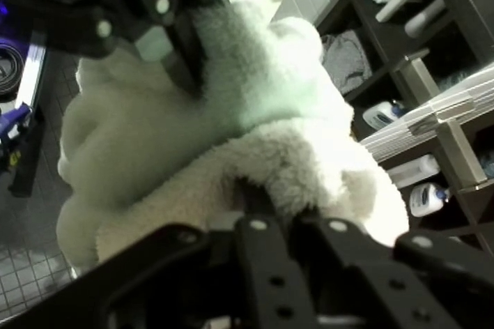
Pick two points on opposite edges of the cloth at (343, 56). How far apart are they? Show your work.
Actual span ≈ 16.1 cm
Edge pixels: (335, 35), (356, 88)
Apparent span = √((356 − 335)² + (88 − 35)²) = 57 px
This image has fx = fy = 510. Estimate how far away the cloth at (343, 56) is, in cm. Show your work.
Depth = focal length × actual span ÷ apparent span = 510 × 16.1 ÷ 57 = 144.1 cm
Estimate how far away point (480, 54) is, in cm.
97.0
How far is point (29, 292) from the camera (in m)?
1.603
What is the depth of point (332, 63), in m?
1.428
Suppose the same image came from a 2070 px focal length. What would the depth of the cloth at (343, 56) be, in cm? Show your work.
Depth = focal length × actual span ÷ apparent span = 2070 × 16.1 ÷ 57 = 584.7 cm
